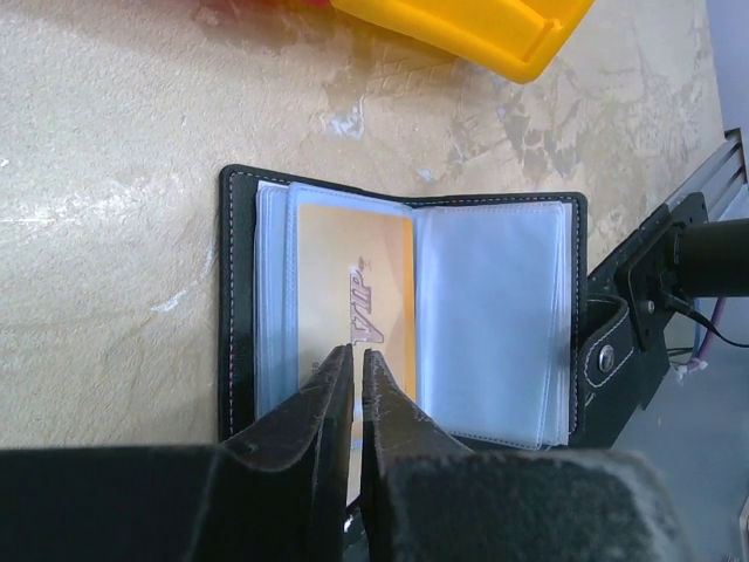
**Question:** What's the remaining forward stroke to the card holder located at x=563, y=307? I need it in inches. No need to be exact. Number only.
**Answer:** 1

**Question:** State the distance between the gripper fingertips and the yellow bin located at x=513, y=38. I need it in inches. No need to be exact. Number only.
**Answer:** 6

**Question:** The card holder located at x=563, y=307 — left of the gripper or not?
**Answer:** no

